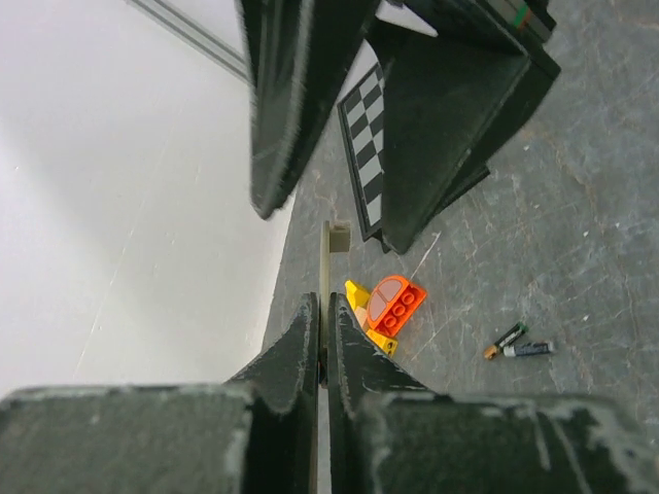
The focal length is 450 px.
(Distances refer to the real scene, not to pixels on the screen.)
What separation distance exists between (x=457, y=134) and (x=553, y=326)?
0.264 metres

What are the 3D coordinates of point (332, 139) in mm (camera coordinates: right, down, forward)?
(5, -191, 792)

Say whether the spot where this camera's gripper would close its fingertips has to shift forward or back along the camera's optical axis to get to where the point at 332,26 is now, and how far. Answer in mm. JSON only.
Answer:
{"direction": "back", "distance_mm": 42}

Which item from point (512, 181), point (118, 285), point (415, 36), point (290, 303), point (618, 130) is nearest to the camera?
point (415, 36)

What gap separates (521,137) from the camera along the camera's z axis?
18.06 inches

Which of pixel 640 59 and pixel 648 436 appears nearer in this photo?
pixel 648 436

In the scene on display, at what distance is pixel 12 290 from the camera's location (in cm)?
53.4

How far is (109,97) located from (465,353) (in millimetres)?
617

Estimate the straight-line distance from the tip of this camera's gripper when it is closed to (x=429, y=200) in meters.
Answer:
0.052

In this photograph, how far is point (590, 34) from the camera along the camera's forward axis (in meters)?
0.444

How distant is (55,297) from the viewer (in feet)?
1.836

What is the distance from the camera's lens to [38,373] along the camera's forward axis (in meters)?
0.529

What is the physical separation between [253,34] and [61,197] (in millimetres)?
562

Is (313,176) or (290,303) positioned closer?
(290,303)

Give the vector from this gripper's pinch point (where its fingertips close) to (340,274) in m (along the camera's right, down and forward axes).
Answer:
(0.016, 0.018, 0.459)

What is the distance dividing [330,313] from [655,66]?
414 mm

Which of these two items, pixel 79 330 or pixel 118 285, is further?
pixel 118 285

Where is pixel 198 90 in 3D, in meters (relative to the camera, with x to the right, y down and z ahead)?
(-0.227, -0.272, 0.770)

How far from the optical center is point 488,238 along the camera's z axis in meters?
0.440

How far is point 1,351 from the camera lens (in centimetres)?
51.2

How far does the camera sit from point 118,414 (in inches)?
1.30

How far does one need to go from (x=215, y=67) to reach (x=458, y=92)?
2.447ft

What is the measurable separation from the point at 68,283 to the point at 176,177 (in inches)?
8.90

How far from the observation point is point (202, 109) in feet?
2.509

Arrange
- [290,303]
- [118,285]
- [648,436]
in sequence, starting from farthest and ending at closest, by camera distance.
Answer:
1. [290,303]
2. [118,285]
3. [648,436]

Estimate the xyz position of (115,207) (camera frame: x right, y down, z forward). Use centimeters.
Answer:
(-30.5, -5.7, 63.5)

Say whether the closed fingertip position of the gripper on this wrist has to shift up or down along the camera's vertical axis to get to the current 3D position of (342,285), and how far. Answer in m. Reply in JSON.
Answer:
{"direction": "down", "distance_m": 0.032}
